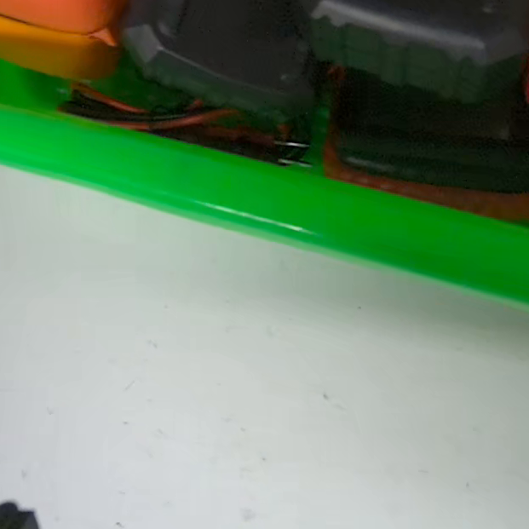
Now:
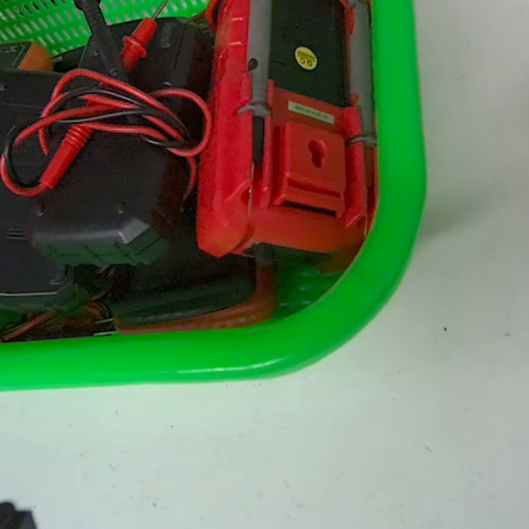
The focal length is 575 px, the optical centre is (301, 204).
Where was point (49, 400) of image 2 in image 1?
[184, 219]
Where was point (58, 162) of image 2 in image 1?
out of view
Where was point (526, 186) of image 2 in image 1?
out of view
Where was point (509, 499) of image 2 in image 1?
out of view
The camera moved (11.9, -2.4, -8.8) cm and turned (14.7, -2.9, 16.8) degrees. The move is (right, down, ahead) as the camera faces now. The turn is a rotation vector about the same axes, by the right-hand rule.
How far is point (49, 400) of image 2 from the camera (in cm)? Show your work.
Same point in image 1: (184, 219)
Lens distortion: small, but non-square pixels can throw off triangulation
Depth: about 32.9 cm
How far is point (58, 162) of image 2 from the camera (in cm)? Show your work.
Same point in image 1: out of view, so can't triangulate
Depth: about 25.2 cm
